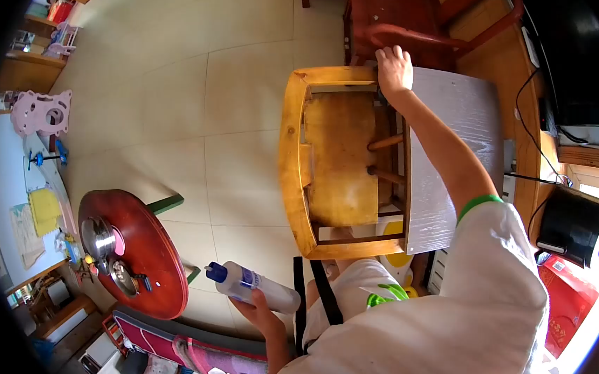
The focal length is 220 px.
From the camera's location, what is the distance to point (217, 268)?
32.0cm

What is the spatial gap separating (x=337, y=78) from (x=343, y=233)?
53.9cm

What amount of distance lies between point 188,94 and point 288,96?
46.41 inches

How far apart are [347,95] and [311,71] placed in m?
0.190

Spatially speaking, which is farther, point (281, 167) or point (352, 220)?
point (352, 220)

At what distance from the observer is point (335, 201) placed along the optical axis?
25.67 inches

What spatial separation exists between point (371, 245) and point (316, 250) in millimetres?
136

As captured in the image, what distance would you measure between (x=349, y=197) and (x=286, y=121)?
0.314m

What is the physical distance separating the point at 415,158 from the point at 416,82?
0.192 m

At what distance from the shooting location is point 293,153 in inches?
18.66

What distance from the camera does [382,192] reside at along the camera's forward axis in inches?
33.93

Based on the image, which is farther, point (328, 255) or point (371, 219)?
point (371, 219)

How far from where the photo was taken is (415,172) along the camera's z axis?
44.3cm

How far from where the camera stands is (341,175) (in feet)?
2.072

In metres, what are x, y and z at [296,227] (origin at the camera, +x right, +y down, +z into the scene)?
(-0.008, 0.094, 0.502)

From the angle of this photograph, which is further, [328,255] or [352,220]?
[352,220]

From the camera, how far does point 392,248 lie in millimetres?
494

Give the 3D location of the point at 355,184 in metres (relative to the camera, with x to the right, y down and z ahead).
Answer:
(0.168, -0.007, 0.638)

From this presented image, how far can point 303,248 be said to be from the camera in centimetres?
51.1

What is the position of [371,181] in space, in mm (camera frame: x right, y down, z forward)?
(219, -15, 635)

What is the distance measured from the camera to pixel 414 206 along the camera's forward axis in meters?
0.457
